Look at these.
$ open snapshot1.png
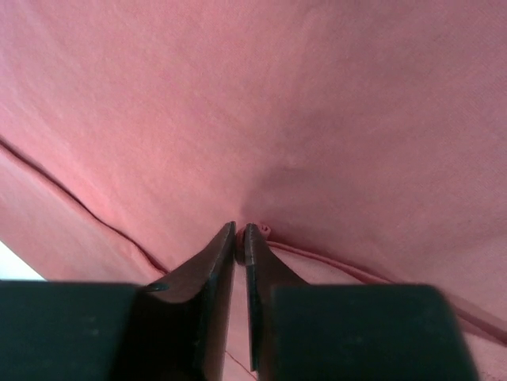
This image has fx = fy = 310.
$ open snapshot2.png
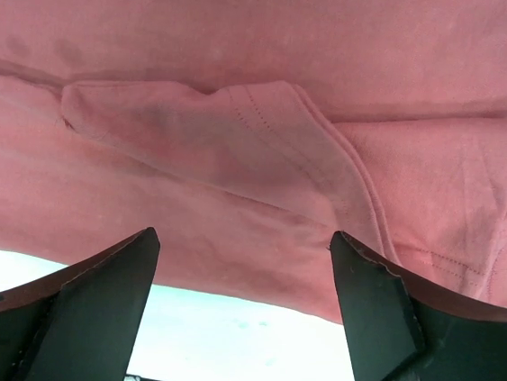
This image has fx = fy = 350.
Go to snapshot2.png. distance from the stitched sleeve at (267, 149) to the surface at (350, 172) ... 3.9 cm.
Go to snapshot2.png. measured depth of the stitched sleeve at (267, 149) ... 15.9 cm.
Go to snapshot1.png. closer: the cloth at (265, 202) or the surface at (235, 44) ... The surface at (235, 44).
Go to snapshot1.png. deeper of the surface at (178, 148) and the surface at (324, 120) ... The surface at (178, 148).
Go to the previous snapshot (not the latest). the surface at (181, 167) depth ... 16.7 cm.
